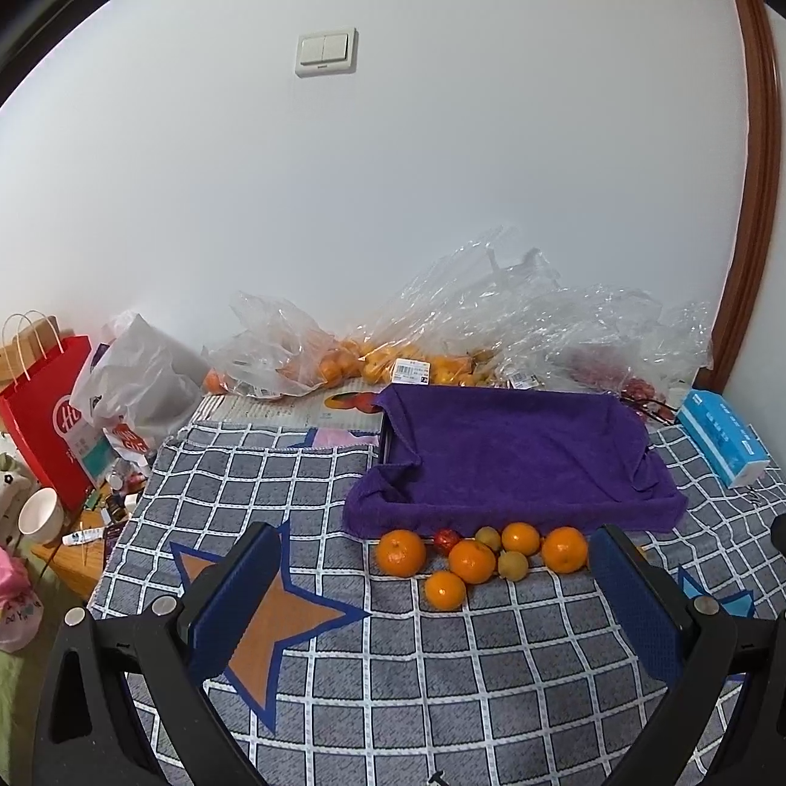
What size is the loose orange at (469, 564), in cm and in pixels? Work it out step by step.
Actual span ≈ 3.5 cm
Opposite edges: (459, 578), (486, 545)
Span in the image = √((486 - 459)² + (578 - 545)²) = 43 px
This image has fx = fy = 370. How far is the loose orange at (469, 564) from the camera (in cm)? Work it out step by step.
Depth = focal length · actual span / span in the image = 370 · 3.5 / 43 = 30.1 cm
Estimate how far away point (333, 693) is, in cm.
20.4
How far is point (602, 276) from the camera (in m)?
0.555
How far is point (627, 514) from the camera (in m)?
0.333
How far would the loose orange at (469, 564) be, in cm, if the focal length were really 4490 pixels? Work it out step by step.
Depth = focal length · actual span / span in the image = 4490 · 3.5 / 43 = 365.5 cm
